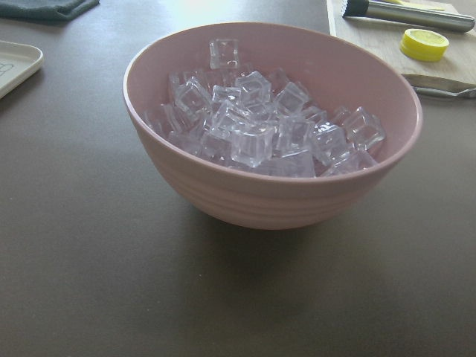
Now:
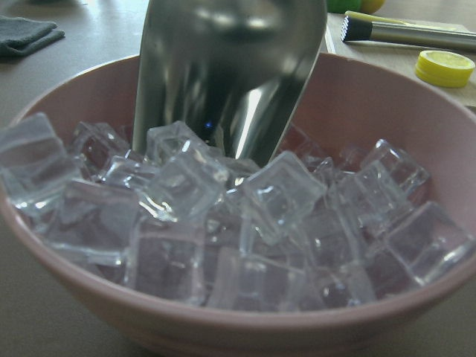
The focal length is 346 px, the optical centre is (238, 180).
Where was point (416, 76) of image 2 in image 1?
[400, 51]
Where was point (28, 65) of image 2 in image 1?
[75, 29]
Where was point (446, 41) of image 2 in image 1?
[431, 20]
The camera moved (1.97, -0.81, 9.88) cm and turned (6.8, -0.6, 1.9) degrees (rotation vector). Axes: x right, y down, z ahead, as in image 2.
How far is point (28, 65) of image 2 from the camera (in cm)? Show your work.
Same point in image 1: (75, 29)
Lens distortion: small
Corrected for the turn = (75, 29) rotated by (-6.8, 0.6, -1.9) degrees = (82, 81)
Shift in x = 82 - 28 = 54 px
Pixels from centre = 82 - 238 = -156 px
Depth = (focal length * move right - pixels from centre * move ahead) / shift = (346 * 1.97 - (-156) * 9.88) / 54 = (681.62 - (-1541.28)) / 54 = 2222.9 / 54 = 41.2 cm
